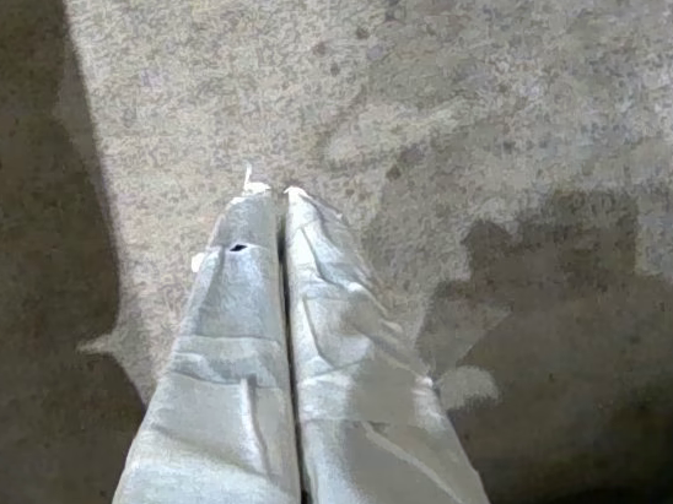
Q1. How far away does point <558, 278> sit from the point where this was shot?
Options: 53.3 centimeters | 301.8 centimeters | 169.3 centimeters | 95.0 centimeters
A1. 53.3 centimeters

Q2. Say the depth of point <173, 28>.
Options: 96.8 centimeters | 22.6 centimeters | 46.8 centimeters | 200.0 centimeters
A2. 46.8 centimeters

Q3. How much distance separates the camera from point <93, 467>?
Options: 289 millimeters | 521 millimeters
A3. 521 millimeters

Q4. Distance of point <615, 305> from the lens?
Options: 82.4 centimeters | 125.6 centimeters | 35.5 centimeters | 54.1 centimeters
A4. 54.1 centimeters

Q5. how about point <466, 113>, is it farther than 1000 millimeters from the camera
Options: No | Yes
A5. No

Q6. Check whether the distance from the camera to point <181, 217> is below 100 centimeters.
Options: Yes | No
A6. Yes

